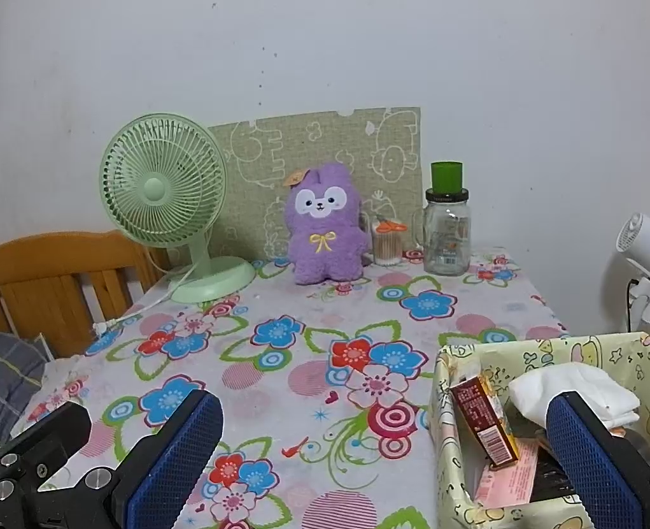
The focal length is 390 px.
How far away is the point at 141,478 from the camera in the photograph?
70 millimetres

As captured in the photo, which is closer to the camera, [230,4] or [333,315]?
[333,315]

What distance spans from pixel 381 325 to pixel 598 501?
46.2 centimetres

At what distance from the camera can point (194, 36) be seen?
667 millimetres

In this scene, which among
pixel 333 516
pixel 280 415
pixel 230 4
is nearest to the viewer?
pixel 333 516

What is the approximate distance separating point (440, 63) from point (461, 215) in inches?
11.94

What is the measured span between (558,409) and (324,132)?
696 millimetres

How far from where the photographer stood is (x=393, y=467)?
0.986 feet

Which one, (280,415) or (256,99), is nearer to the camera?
(280,415)

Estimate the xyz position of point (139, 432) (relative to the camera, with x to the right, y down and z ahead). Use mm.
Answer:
(-211, 178, 369)

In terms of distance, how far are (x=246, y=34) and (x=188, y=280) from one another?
48.2cm

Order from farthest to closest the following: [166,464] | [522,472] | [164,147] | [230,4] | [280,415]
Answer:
[230,4]
[164,147]
[280,415]
[522,472]
[166,464]

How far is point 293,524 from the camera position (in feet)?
0.843

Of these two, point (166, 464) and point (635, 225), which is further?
point (635, 225)

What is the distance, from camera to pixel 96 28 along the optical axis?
666 millimetres

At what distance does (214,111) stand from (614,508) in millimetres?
811

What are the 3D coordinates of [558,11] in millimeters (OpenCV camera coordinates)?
(441, -521, 562)

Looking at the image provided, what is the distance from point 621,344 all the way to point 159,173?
60.8cm

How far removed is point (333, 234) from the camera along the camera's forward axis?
2.159 feet

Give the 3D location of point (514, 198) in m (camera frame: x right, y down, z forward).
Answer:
(0.377, -0.138, 0.719)

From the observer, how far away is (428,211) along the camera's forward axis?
2.070 feet

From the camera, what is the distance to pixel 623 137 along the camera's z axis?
63.1 centimetres

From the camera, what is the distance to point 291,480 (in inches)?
11.90
